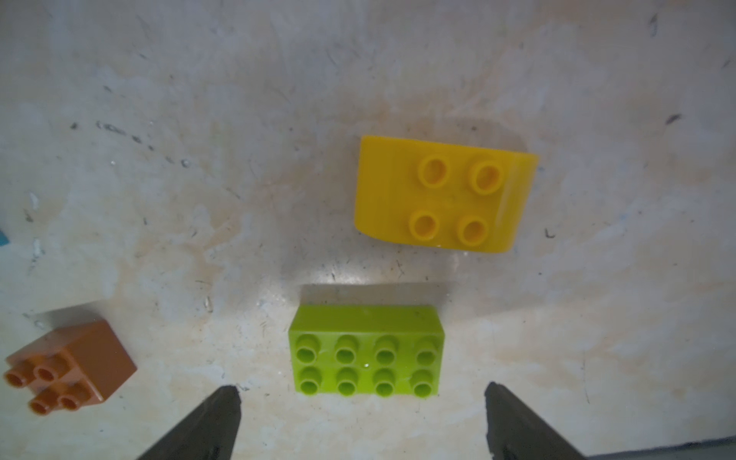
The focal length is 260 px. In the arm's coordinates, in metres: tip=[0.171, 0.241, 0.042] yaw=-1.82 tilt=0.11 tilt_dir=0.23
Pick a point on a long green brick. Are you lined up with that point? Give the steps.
Long green brick: at (361, 349)
Going straight down, the gripper lands at: (366, 364)
Offset right in the image: about -0.002 m
Offset up in the image: about 0.007 m
Image right, in the arm's axes = (cos(yaw), sin(yaw)) = (cos(-1.82), sin(-1.82)) = (-0.247, -0.969)
Image up, in the arm's axes = (-sin(yaw), cos(yaw)) = (0.969, -0.247)
Move = offset right * image right + offset up * image up = -0.002 * (-0.247, -0.969) + 0.007 * (0.969, -0.247) = (0.007, 0.000) m
Target = tip + move = (0.171, 0.241) + (0.007, 0.000) = (0.178, 0.241) m
Distance to move = sqrt(0.007^2 + 0.000^2) = 0.007 m
Lined up (within 0.02 m)? 0.007 < 0.02, so yes
